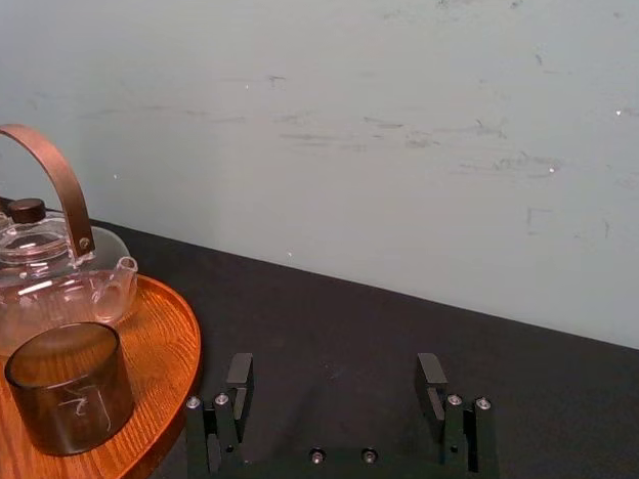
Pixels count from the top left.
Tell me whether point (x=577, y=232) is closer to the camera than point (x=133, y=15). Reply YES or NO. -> YES
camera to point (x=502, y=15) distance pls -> 31.4 cm
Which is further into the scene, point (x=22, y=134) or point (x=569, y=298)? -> point (x=569, y=298)
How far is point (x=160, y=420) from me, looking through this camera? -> 28.8 cm
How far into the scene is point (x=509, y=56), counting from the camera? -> 32.2 cm
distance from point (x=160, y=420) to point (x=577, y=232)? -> 37.0 cm
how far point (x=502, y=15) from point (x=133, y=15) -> 39.9 cm
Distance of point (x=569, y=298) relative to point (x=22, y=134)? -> 48.5 cm
